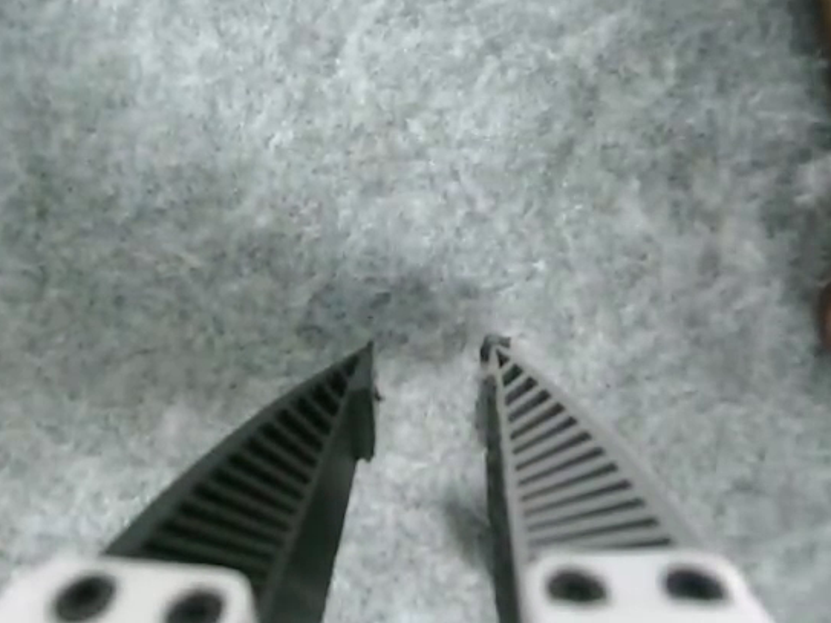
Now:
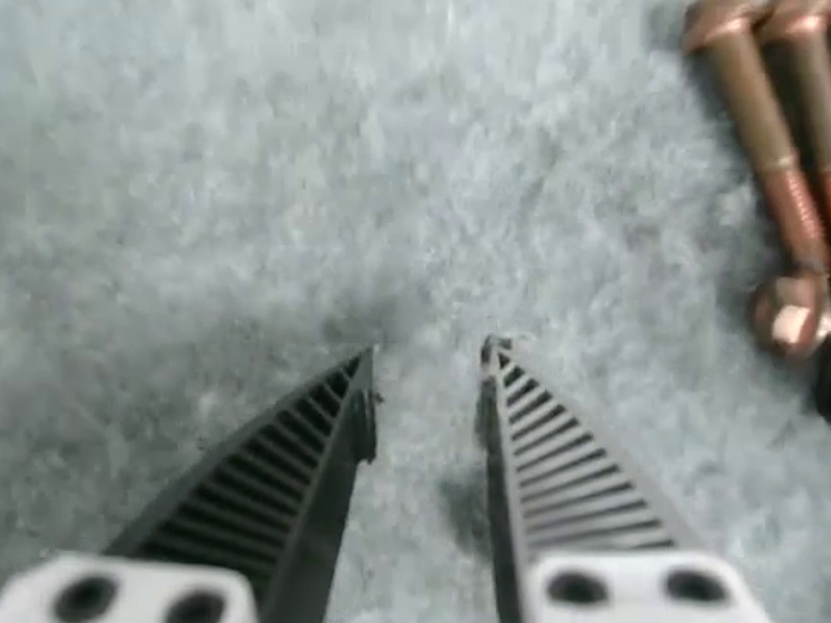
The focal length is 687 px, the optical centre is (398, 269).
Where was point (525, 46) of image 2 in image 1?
out of view
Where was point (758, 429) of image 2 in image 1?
[806, 445]
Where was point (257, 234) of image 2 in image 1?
[216, 211]
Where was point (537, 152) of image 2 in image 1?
[570, 95]
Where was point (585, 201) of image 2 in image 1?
[626, 169]
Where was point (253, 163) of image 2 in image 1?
[201, 114]
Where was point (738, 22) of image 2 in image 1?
out of view
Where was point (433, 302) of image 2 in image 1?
[434, 296]
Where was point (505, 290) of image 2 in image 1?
[522, 283]
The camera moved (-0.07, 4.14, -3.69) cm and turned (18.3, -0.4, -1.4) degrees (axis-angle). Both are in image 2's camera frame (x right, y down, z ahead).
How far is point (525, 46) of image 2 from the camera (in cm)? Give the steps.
In image 1: out of view, so can't triangulate
Estimated depth ≈ 18.3 cm
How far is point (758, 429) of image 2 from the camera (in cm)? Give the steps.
In image 1: (806, 445)
Lens distortion: small
Without the rotation = (806, 445) rotated by (-18.3, 0.4, 1.4) degrees = (868, 724)
Shift in y = 724 − 429 = 295 px
Pixels from centre = 724 − 269 = 455 px
Depth = (focal length × move down − pixels from centre × move ahead) ÷ shift = (687 × 4.14 − 455 × (-3.69)) ÷ 295 = (2844.18 − (-1678.95)) ÷ 295 = 4523.13 ÷ 295 = 15.3 cm
